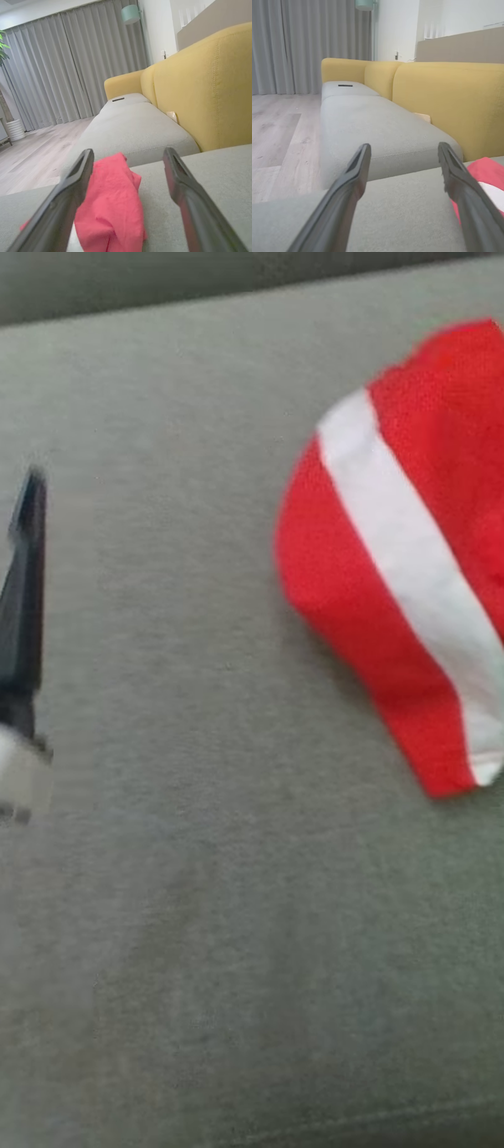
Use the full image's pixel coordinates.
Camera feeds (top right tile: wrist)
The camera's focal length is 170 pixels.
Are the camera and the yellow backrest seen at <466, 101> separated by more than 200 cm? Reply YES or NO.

NO

